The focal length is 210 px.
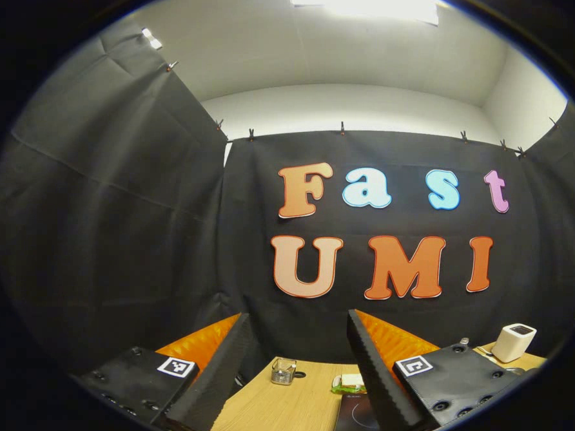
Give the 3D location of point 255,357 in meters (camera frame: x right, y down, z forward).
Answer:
(-0.176, 0.841, 0.826)

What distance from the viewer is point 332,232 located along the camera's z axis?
0.939 m

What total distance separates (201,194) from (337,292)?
832mm

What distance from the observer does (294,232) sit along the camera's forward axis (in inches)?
39.16

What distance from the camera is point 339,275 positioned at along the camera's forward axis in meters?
0.852

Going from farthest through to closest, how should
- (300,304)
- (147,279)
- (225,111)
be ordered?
1. (225,111)
2. (300,304)
3. (147,279)

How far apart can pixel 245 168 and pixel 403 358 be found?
128.5 cm

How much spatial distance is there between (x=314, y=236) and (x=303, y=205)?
0.201 metres

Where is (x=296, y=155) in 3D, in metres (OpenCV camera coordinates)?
(0.052, -0.421, 1.224)

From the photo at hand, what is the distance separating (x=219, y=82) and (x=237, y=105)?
69.0cm

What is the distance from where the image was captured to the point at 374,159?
41.87 inches

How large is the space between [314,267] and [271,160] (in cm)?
78.7

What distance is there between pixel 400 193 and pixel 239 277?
956 mm

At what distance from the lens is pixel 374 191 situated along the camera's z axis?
0.969 m

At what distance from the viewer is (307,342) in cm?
78.2

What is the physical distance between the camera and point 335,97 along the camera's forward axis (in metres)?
2.684

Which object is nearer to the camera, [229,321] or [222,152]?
[229,321]

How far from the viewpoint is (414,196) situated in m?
0.895

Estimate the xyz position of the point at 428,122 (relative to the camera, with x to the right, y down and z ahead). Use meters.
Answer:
(2.026, -1.569, 2.173)

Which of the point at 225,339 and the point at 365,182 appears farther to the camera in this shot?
the point at 365,182

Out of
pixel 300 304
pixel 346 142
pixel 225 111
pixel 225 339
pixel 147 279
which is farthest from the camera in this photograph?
pixel 225 111

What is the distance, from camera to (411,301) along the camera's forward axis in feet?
2.376

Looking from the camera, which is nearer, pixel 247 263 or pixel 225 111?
pixel 247 263
